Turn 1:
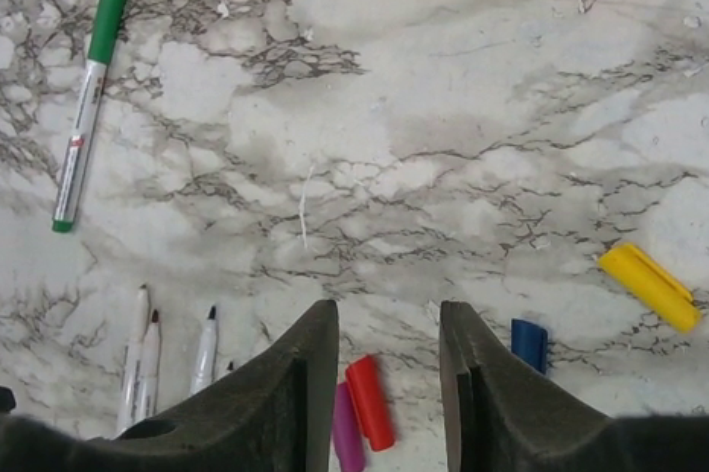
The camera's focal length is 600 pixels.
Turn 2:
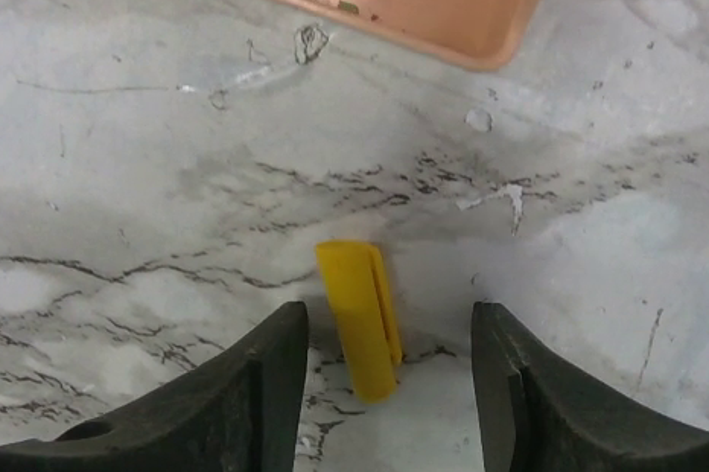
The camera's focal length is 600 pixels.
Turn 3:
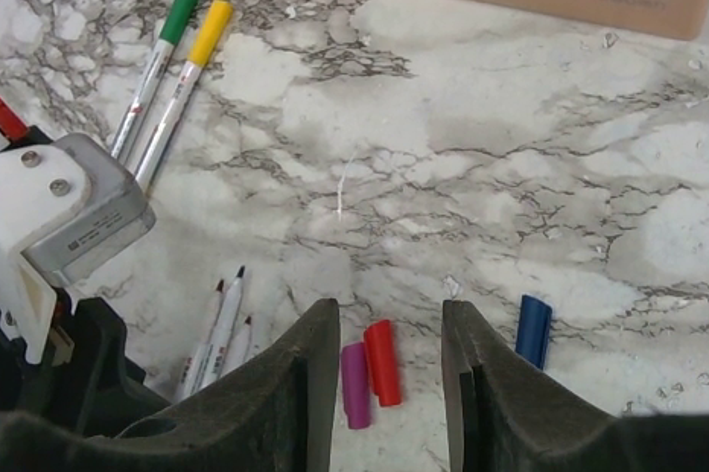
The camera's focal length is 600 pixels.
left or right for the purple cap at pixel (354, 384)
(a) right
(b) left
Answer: (b) left
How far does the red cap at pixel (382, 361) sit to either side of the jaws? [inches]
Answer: 0.4 inches left
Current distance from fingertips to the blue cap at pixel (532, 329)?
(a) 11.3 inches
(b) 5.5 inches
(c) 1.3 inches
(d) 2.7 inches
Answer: (b) 5.5 inches
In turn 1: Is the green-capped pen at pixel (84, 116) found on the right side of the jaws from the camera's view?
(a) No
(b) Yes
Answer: (a) No
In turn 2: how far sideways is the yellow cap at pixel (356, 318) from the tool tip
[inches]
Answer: 0.3 inches left
